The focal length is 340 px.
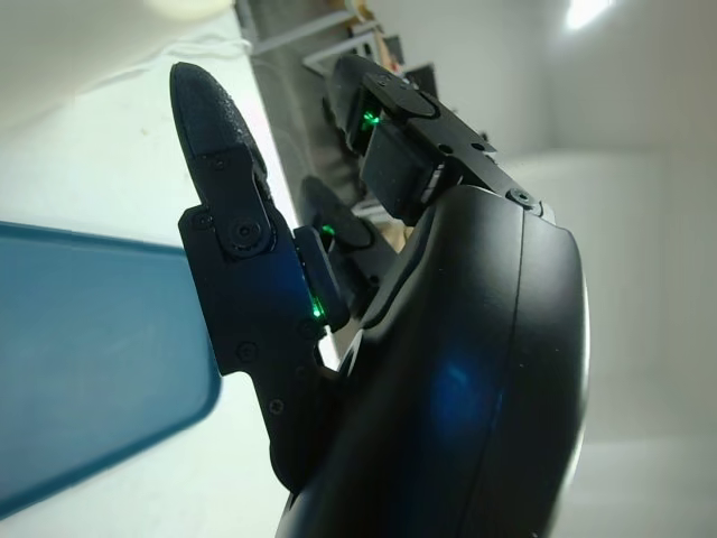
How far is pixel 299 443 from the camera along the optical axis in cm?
6.6

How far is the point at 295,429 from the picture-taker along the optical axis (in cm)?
6.7

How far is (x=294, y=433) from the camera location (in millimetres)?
67
